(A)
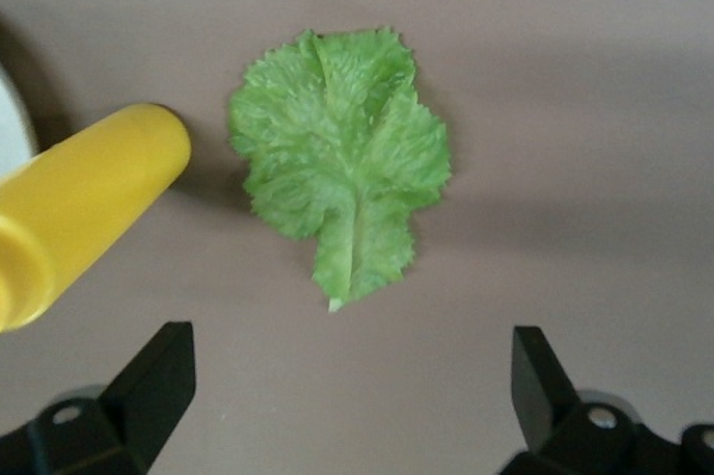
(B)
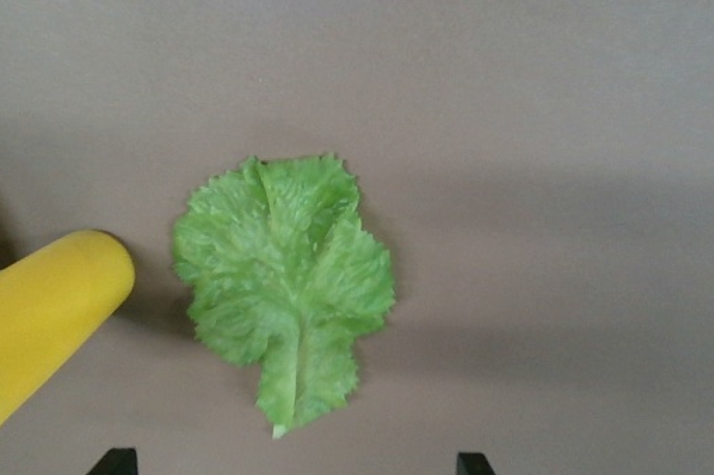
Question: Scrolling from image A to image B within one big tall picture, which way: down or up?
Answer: up

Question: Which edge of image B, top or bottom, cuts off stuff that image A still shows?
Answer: bottom

